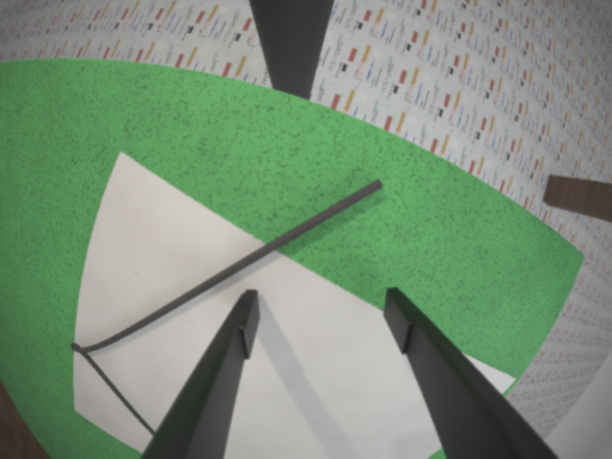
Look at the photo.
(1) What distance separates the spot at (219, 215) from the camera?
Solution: 126 millimetres
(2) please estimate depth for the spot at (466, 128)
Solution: 840 millimetres
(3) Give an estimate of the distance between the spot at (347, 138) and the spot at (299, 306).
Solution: 90 millimetres
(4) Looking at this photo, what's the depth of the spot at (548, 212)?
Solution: 940 millimetres
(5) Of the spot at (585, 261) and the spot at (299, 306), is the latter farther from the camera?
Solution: nope
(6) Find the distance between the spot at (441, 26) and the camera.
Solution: 737 millimetres
